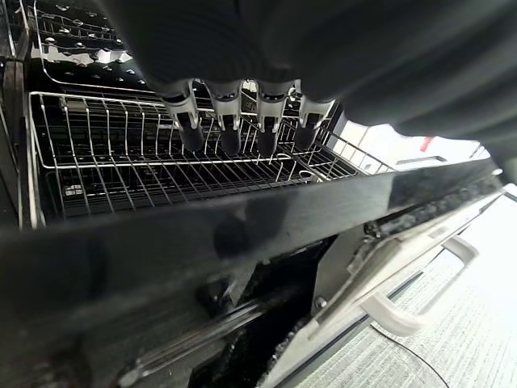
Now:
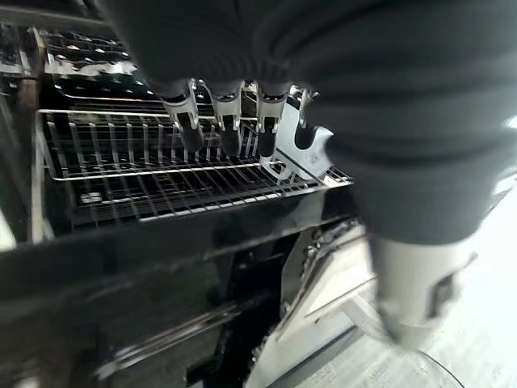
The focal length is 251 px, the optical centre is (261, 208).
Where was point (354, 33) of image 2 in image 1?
on the gripper
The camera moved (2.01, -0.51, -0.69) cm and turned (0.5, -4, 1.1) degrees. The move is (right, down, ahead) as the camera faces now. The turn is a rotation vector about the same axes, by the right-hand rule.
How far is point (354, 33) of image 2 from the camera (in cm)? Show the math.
Same point in image 1: it moves with the camera, so can't triangulate
Depth ~ 4.8 cm
